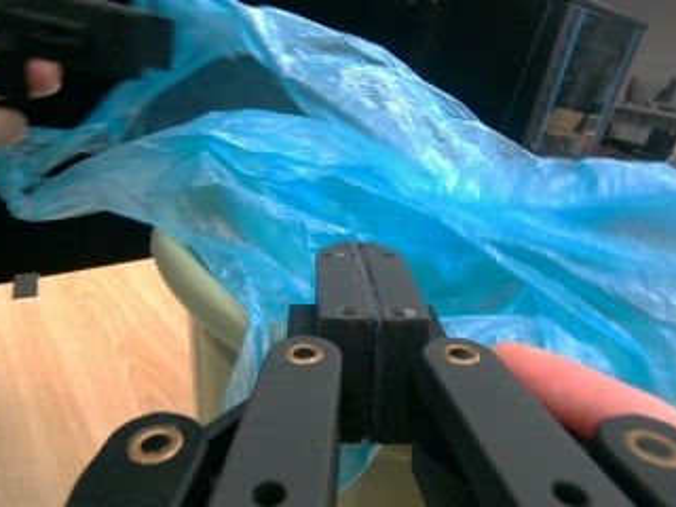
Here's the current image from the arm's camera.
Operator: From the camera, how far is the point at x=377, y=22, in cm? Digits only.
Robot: 139.4
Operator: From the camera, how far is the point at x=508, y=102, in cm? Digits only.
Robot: 137.9
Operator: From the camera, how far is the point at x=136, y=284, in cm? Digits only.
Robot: 48.0
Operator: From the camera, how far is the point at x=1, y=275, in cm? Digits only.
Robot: 99.1
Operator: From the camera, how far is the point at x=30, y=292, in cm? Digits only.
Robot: 43.2
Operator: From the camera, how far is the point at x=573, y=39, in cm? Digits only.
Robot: 139.4
